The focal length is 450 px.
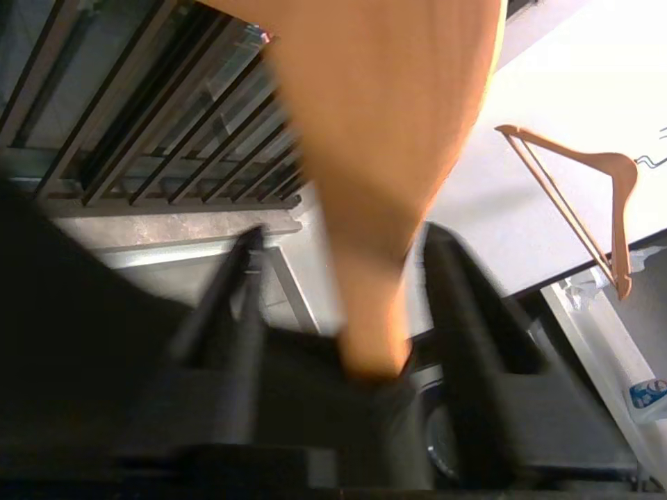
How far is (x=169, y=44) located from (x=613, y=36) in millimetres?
1098

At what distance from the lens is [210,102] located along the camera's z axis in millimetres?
1014

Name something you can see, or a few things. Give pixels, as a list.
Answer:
- spare wooden hanger [581,201]

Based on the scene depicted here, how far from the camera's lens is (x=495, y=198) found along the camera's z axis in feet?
4.73

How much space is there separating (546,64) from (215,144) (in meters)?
0.93

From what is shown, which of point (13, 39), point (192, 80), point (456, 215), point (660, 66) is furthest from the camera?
point (456, 215)

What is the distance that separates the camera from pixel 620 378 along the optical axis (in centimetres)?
167.6

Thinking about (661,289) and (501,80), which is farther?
(661,289)

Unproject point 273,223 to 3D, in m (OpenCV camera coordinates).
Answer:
(-0.234, -0.105, 1.741)

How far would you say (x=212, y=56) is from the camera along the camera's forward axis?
872 mm

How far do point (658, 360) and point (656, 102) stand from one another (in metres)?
1.28

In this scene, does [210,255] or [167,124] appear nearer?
[167,124]

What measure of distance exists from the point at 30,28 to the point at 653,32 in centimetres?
135.5

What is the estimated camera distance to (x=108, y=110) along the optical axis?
35.47 inches

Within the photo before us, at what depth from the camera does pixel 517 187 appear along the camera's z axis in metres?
1.40

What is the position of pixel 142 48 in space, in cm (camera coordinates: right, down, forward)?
(-34.3, -36.4, 78.8)

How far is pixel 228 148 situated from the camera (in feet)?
4.00

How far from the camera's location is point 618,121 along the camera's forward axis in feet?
4.01
